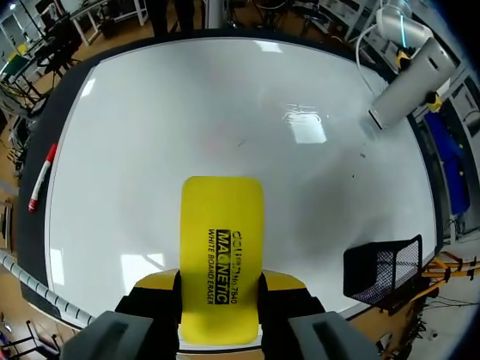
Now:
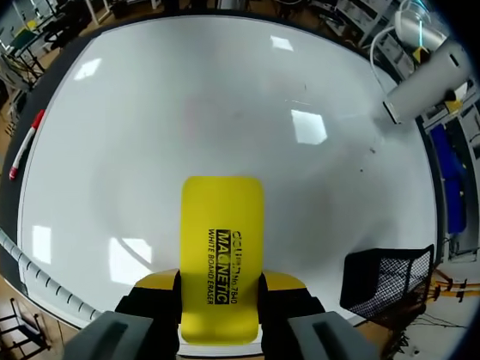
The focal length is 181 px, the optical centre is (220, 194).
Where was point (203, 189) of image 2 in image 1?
moved
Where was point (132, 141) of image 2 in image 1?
[146, 164]
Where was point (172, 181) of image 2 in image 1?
hidden
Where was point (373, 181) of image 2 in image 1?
[368, 179]
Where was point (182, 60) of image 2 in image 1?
[182, 82]
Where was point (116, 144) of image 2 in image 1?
[131, 167]
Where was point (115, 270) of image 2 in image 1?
hidden
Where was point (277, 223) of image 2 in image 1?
[280, 227]
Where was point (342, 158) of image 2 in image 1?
[335, 162]
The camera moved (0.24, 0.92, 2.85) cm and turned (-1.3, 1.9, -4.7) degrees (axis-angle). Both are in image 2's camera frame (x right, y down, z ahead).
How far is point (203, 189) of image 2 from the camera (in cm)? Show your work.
Same point in image 1: it moved, so can't triangulate
Estimated depth ≈ 9.9 cm
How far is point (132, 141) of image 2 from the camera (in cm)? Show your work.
Same point in image 1: (146, 164)
Lens distortion: too large to triangulate
Estimated depth ≈ 18.3 cm
